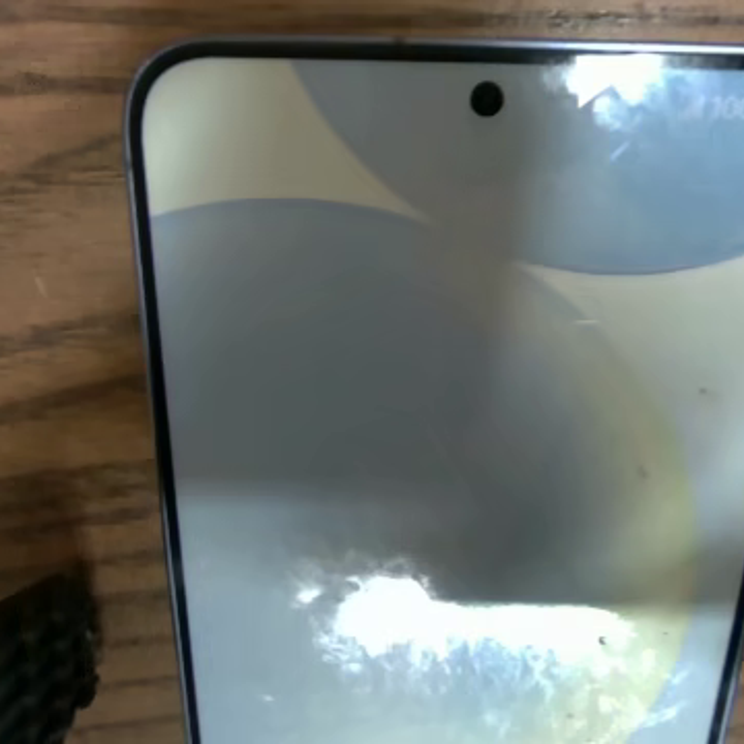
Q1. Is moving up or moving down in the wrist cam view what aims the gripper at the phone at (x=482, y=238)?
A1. up

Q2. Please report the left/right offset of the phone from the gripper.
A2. 0.9cm to the right

